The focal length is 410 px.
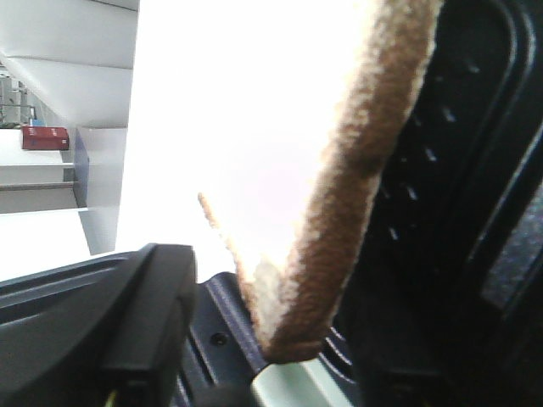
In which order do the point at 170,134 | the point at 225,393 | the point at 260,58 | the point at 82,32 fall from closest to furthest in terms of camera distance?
the point at 225,393 < the point at 260,58 < the point at 170,134 < the point at 82,32

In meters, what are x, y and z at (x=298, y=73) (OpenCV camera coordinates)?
(0.007, -0.030, 0.113)

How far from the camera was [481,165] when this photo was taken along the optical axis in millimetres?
97

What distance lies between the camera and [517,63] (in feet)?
0.29

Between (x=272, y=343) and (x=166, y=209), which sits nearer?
(x=272, y=343)

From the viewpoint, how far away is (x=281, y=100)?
0.12 meters

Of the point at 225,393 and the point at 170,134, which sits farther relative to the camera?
the point at 170,134

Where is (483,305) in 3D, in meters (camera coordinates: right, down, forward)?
(0.050, 0.029, 0.099)

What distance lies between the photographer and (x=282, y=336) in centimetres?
10.3

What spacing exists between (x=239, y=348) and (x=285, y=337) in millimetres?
66

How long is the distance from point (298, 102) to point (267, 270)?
0.05 metres

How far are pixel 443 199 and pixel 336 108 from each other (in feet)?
0.13

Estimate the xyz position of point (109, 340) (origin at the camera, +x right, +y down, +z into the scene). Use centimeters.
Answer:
(-3.0, 2.9, 7.8)

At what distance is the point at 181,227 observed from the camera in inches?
15.80

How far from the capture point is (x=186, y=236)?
39.0cm

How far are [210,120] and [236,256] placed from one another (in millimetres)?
71

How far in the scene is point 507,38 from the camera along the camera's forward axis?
0.09 m

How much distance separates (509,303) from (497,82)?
0.05 m

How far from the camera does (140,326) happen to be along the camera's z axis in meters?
0.08

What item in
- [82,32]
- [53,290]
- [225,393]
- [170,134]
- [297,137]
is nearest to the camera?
[225,393]

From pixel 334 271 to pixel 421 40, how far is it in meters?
0.05

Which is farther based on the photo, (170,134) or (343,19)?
(170,134)

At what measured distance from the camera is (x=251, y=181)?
0.445 ft
